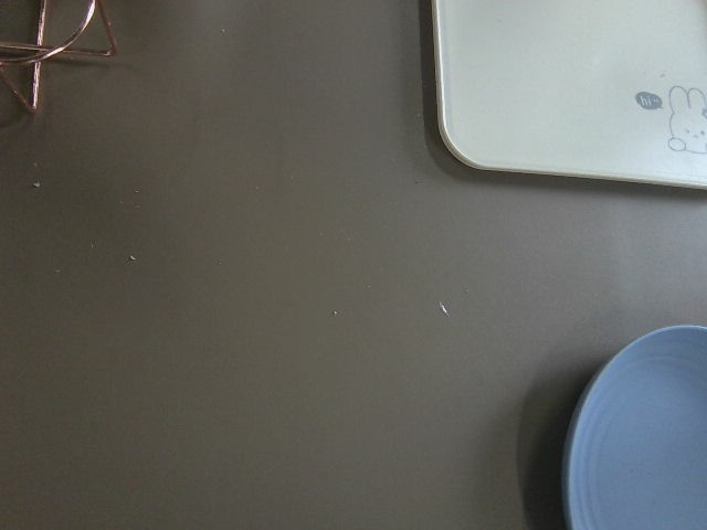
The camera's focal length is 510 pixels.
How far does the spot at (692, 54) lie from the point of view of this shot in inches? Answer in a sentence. In this image, the depth of the spot at (692, 54) is roughly 18.3 inches.
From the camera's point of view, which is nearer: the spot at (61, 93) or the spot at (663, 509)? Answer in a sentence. In the depth comparison of the spot at (61, 93) and the spot at (663, 509), the closer one is the spot at (61, 93).
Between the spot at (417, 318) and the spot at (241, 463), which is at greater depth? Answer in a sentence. Comparing the spot at (241, 463) and the spot at (417, 318), the more distant object is the spot at (417, 318).
